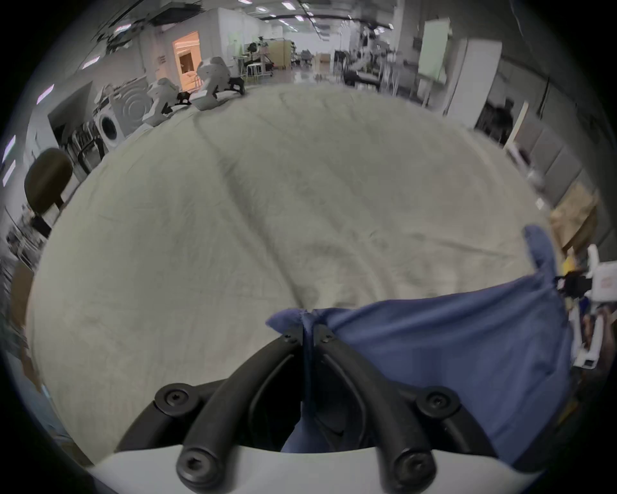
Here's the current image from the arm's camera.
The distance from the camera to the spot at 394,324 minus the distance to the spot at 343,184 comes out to -0.08 metres.
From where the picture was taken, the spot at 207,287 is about 0.12 metres away.
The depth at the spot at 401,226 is 0.16 metres.
